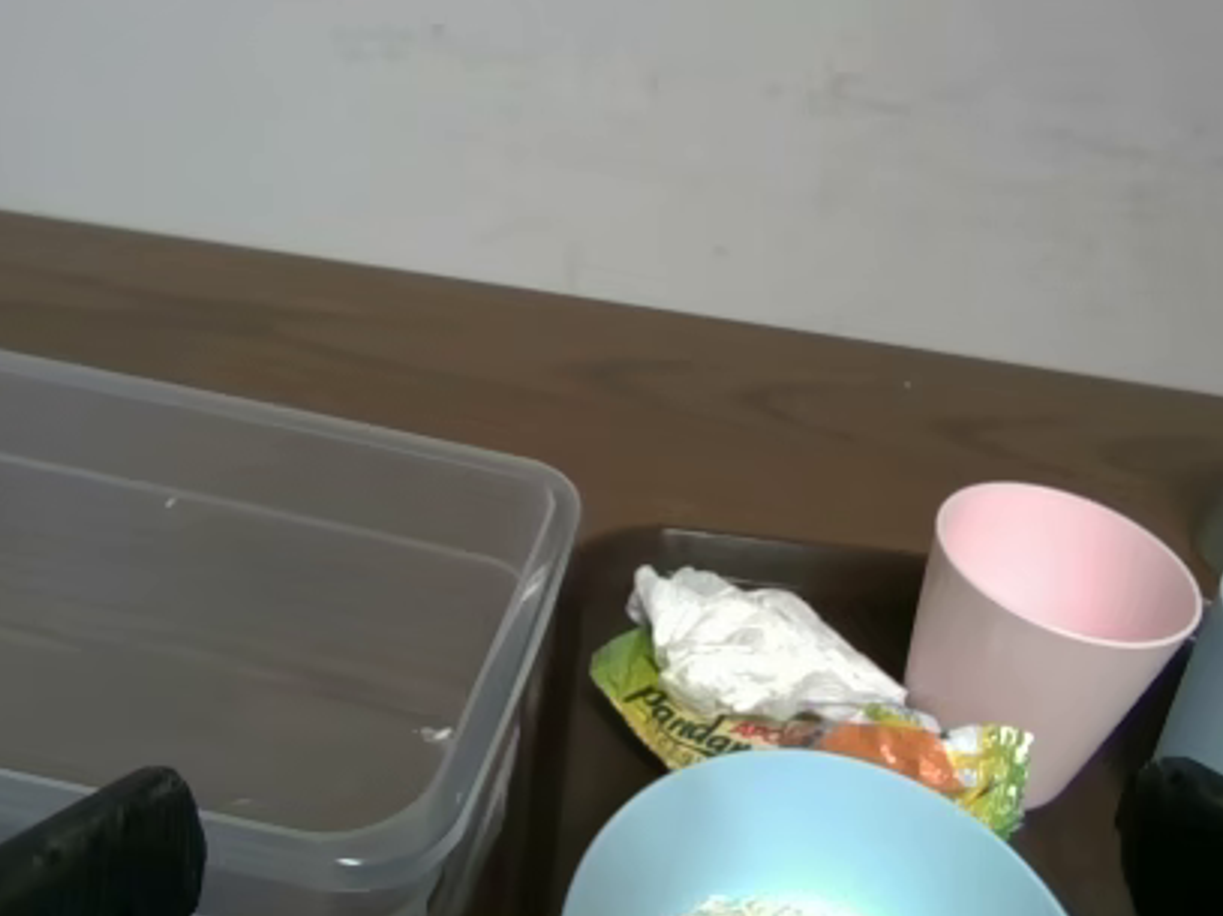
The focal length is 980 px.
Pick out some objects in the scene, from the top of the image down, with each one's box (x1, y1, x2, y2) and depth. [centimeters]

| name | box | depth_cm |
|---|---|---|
| pink plastic cup | [904, 484, 1202, 808] | 31.9 |
| crumpled white tissue | [628, 568, 904, 721] | 30.9 |
| colorful snack wrapper | [589, 628, 1031, 838] | 25.6 |

